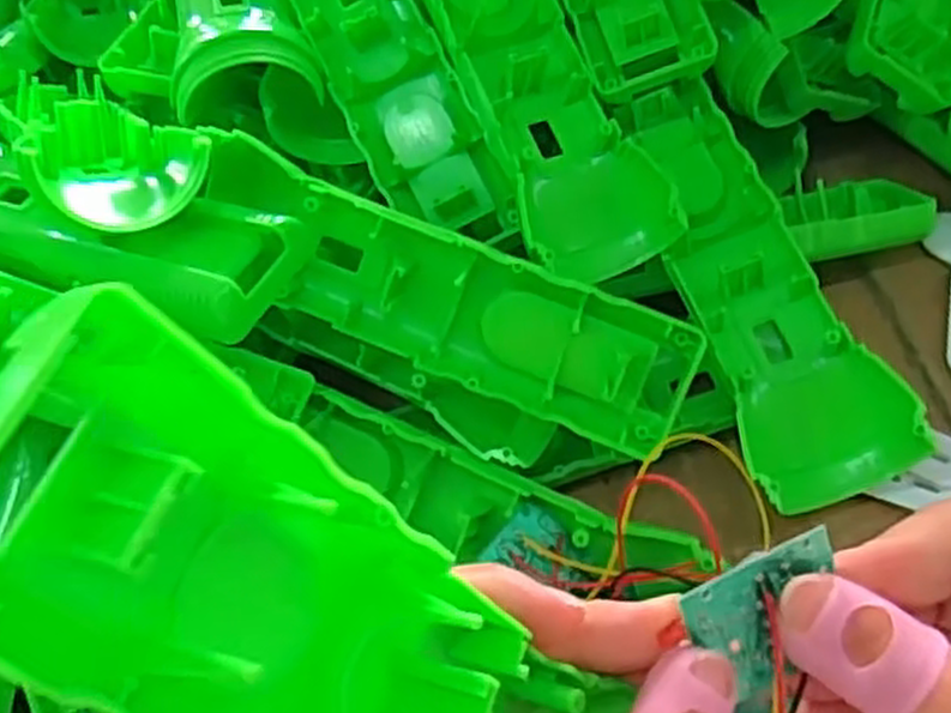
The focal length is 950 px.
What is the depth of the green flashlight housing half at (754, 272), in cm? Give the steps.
Endpoints: (617, 110), (870, 489)
Actual size ≈ 15.0 cm
Apparent size = sqrt((870 - 617)^2 + (489 - 110)^2) = 456 px
Depth = focal length * actual size / apparent size = 950 * 15.0 / 456 = 31.2 cm
